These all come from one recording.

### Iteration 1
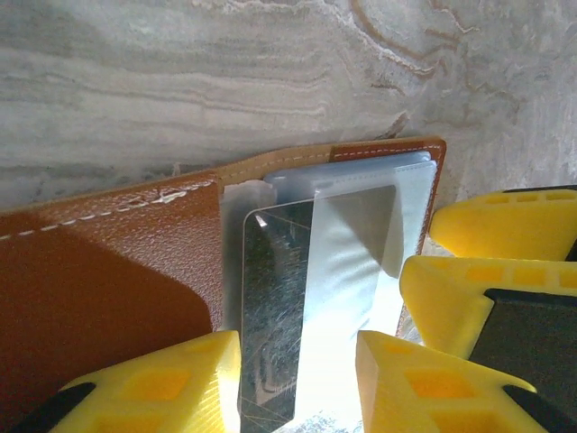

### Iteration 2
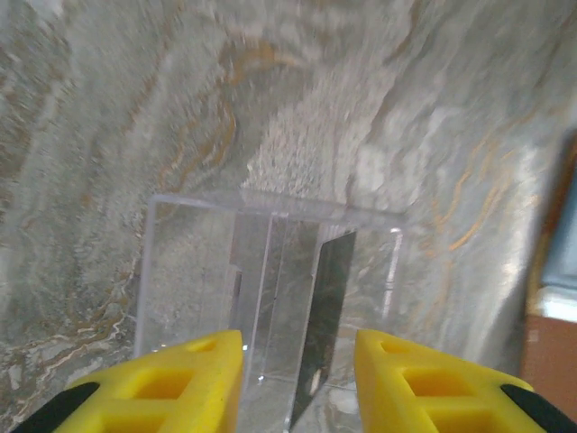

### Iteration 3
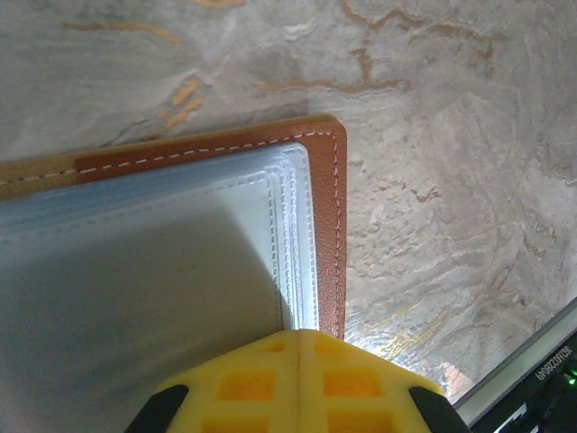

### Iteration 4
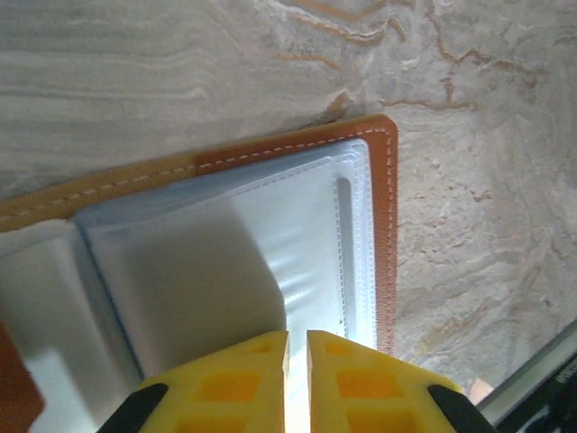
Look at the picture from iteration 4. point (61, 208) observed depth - 0.064m
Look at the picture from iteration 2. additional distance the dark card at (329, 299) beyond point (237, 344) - 0.111m
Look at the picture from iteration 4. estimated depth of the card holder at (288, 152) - 0.085m
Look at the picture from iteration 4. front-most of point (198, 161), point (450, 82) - point (198, 161)
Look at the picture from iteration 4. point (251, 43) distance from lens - 0.080m
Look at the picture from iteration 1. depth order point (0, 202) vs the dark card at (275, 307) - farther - the dark card at (275, 307)
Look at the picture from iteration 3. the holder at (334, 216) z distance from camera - 0.099m
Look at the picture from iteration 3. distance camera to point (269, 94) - 0.080m
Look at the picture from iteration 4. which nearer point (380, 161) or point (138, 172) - point (138, 172)
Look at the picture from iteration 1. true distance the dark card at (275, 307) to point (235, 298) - 0.014m
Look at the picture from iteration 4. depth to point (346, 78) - 0.096m
